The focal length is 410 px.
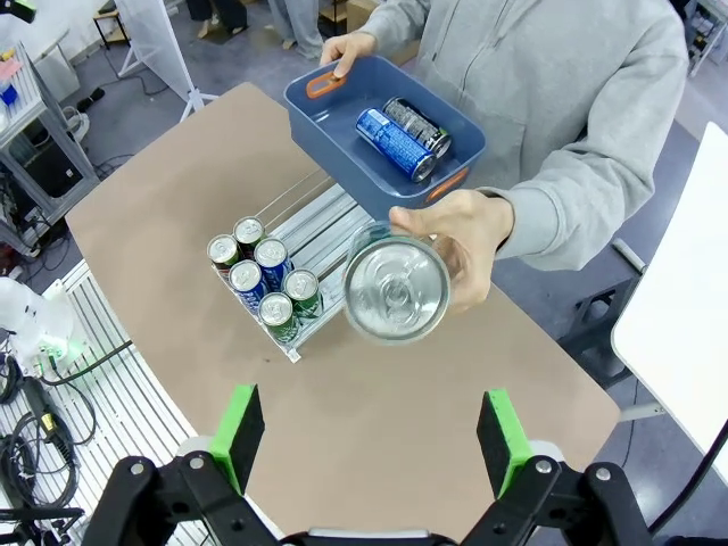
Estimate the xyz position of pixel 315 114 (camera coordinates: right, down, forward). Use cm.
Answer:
(-7.9, -28.1, 63.8)

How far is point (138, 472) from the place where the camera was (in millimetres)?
86

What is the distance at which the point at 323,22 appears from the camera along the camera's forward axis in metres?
2.327

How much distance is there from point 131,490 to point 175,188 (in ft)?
2.910

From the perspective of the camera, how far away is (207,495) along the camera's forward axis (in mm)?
84

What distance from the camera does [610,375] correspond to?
1.567 metres

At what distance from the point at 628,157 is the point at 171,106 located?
238.8 centimetres

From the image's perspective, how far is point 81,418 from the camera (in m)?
0.767

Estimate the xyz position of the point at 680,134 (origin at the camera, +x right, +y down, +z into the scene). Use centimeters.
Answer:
(235.1, -110.1, 222.6)

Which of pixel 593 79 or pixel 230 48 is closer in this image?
pixel 593 79

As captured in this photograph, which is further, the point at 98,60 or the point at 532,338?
the point at 98,60

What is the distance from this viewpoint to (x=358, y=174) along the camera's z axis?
53.9 centimetres

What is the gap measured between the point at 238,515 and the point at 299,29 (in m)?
2.482

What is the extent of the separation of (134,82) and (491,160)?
8.448 feet

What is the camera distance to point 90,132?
202.7cm

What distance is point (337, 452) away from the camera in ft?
2.141

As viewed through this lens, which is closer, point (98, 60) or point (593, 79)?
point (593, 79)

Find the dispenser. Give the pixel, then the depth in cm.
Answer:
[313, 211], 81.7 cm
